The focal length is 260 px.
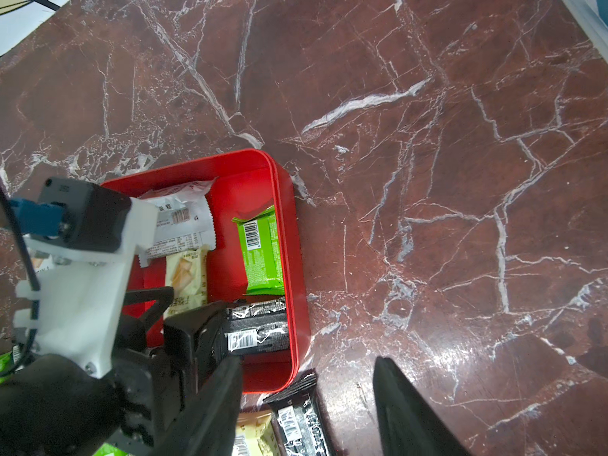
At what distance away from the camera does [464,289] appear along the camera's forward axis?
0.745ft

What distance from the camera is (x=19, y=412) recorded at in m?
0.114

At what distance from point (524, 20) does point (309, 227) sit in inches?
10.42

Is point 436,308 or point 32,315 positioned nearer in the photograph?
point 32,315

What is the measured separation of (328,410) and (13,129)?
530 mm

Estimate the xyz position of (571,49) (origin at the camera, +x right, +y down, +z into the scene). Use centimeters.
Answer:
(23.4, -14.5, 22.0)

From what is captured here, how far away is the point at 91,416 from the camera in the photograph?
0.131m

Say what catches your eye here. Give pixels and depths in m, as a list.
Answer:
- cookies (261, 253): 0.250 m

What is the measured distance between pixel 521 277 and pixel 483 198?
70mm

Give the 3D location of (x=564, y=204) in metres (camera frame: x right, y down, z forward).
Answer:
(0.221, -0.019, 0.215)

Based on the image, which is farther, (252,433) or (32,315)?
(252,433)

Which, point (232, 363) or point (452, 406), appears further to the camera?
point (452, 406)

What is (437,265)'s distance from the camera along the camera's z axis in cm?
23.3

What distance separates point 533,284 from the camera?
21.6 cm

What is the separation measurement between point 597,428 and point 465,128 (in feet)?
0.816

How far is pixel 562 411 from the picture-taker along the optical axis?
0.207 m

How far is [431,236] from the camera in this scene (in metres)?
0.235

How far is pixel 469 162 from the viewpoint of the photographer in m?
0.232
